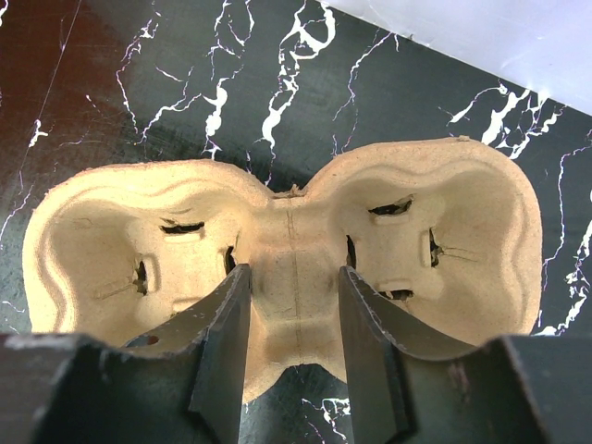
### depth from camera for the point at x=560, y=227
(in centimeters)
approximately 23.6 centimeters

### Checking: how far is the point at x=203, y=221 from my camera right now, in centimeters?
approximately 18.2 centimeters

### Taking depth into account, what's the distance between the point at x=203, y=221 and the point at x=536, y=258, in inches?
approximately 6.0 inches

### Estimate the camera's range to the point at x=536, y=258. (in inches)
approximately 6.1 inches

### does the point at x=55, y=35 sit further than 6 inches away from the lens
yes

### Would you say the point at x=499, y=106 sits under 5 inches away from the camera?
no

